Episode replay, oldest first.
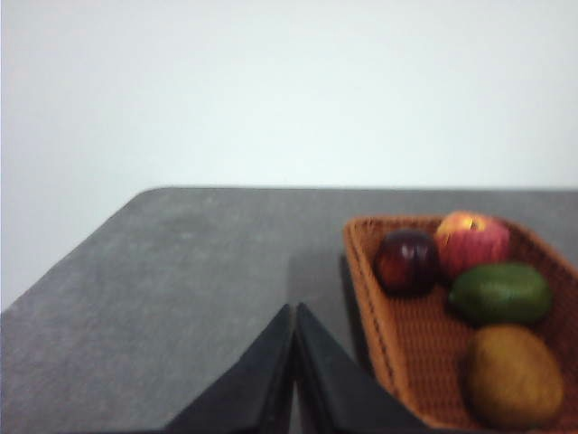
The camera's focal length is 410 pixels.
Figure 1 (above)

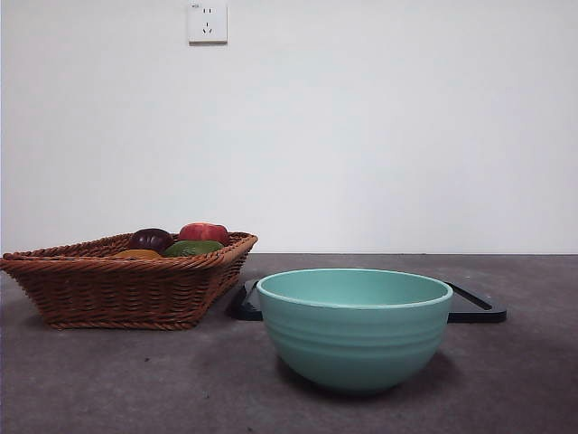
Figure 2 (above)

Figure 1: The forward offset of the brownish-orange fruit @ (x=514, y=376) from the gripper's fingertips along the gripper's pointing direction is 3.9 inches.
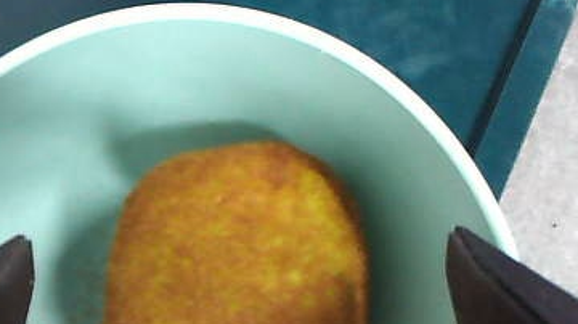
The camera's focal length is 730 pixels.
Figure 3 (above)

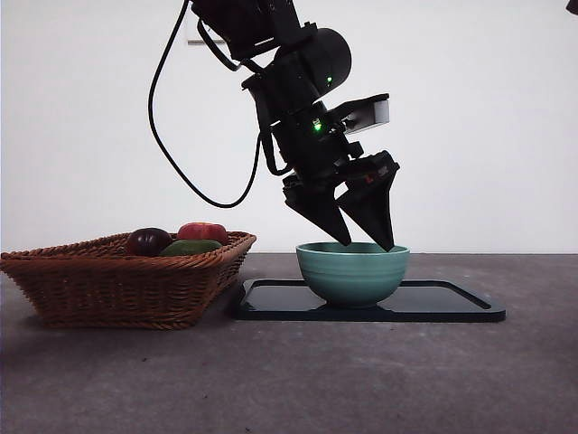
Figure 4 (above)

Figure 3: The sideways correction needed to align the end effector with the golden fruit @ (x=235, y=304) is 0.1 inches to the left.
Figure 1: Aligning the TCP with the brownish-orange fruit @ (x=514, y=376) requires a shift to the right.
